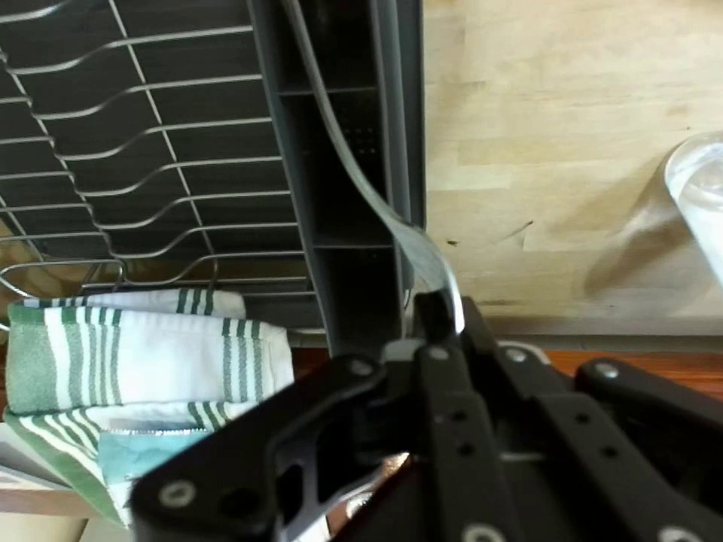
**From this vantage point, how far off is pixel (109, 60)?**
Approximately 358 mm

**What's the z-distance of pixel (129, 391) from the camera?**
Approximately 429 mm

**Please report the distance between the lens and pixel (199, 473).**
Approximately 88 mm

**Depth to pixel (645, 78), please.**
Approximately 393 mm

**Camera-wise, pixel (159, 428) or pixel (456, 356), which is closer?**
Pixel (456, 356)

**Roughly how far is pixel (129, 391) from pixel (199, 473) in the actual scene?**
Approximately 381 mm

